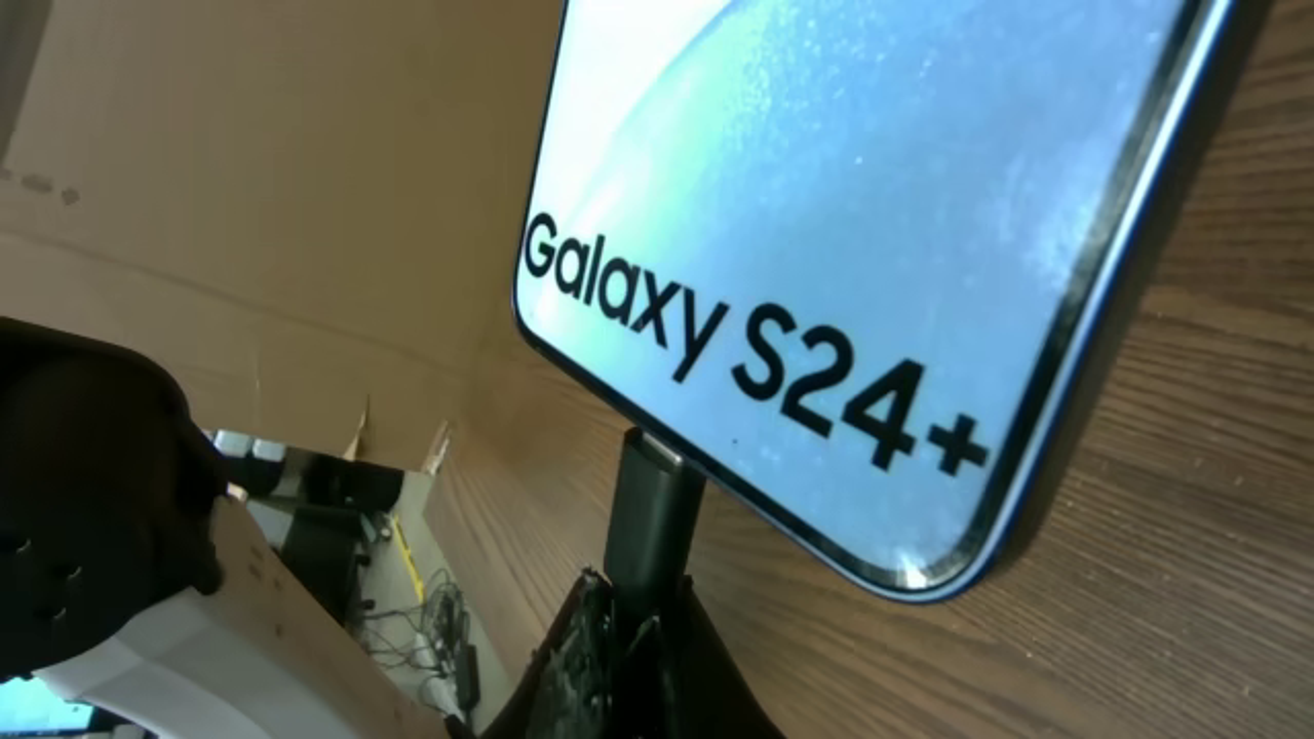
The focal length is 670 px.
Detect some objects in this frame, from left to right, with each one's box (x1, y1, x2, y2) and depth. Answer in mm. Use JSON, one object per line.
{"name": "brown cardboard sheet", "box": [0, 0, 558, 468], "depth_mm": 730}
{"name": "blue smartphone", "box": [513, 0, 1267, 601], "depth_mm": 52}

